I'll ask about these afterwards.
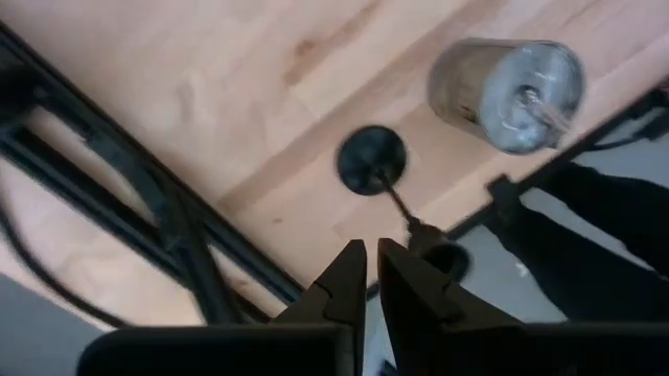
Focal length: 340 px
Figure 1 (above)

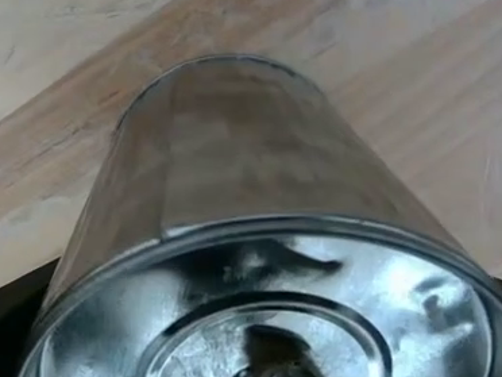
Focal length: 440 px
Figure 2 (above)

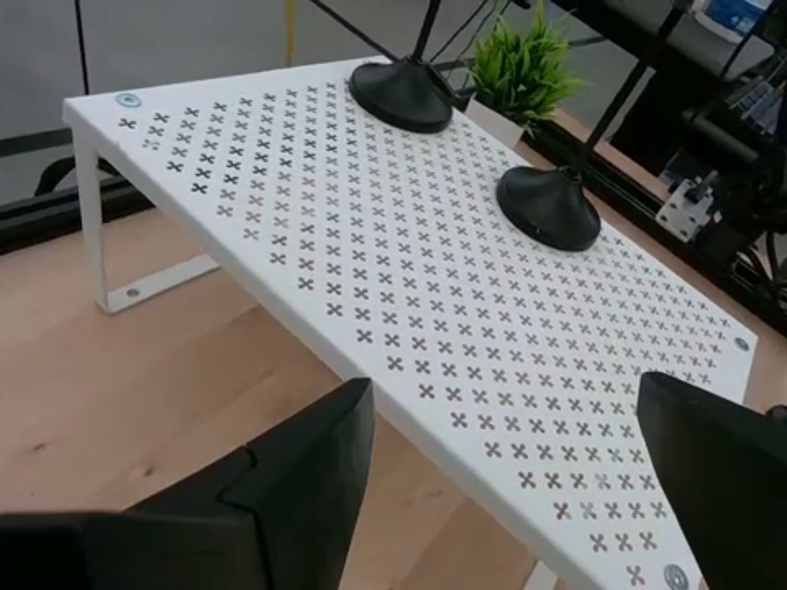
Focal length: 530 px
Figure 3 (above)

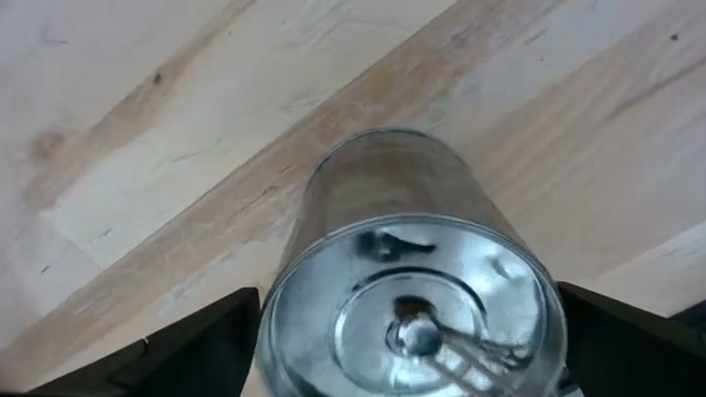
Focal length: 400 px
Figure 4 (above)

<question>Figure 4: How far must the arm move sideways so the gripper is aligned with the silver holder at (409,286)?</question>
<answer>Approximately 1 millimeter right.</answer>
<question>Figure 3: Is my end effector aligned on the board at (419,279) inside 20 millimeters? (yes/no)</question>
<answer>No</answer>
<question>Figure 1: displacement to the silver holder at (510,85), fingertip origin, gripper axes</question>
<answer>Shift 101 millimeters right, 46 millimeters up and 130 millimeters forward.</answer>
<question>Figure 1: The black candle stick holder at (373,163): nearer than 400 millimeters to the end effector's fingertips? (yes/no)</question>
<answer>Yes</answer>
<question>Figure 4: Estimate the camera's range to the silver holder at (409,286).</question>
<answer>93 millimeters or so.</answer>
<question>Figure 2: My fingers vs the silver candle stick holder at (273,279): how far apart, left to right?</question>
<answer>About 1 millimeter right.</answer>
